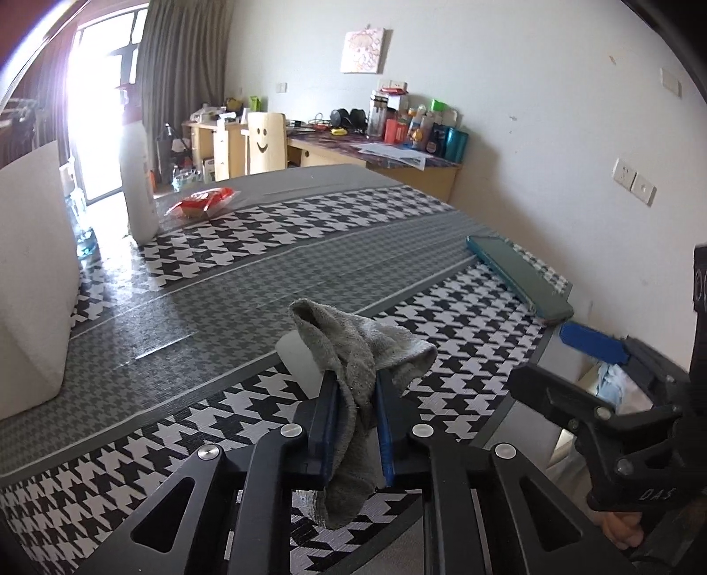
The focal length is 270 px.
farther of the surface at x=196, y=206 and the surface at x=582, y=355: surface at x=196, y=206
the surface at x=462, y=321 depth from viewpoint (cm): 22
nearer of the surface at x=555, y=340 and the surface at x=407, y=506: surface at x=407, y=506
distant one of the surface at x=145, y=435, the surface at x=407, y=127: surface at x=407, y=127
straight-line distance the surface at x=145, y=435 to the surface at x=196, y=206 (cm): 28
